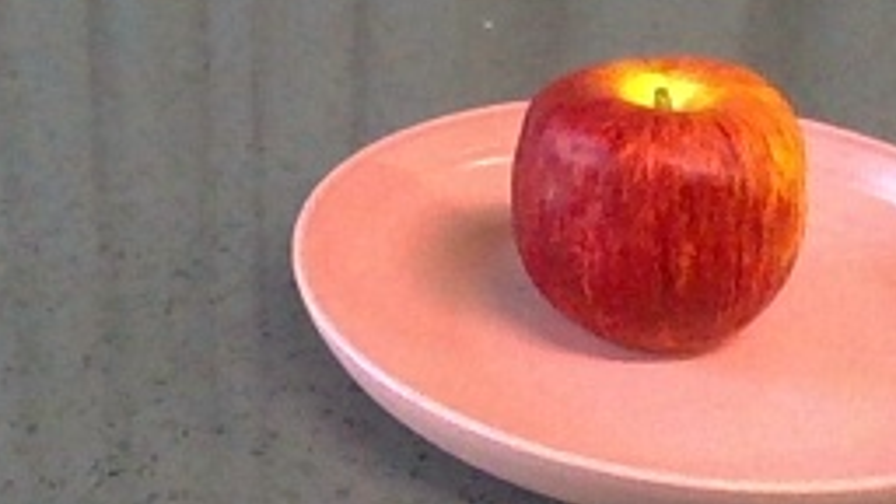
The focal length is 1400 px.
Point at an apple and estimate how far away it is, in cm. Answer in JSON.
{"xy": [659, 201], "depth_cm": 31.0}
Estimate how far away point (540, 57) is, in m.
0.552
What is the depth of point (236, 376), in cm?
34.7
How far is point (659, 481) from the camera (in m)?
0.268
